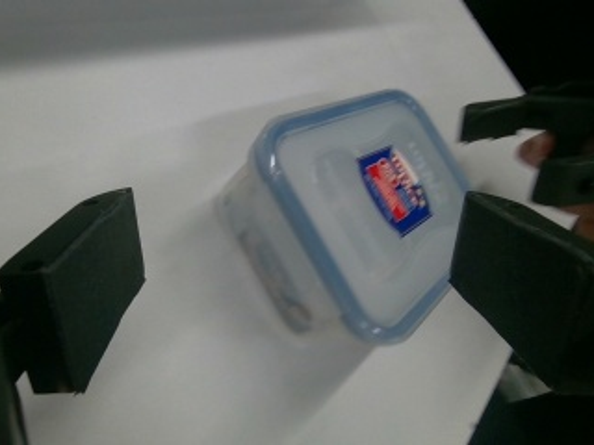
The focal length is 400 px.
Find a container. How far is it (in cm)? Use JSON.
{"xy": [342, 186], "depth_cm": 15.3}
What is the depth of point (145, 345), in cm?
14.1
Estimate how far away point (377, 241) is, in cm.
15.2
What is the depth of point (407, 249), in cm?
16.0
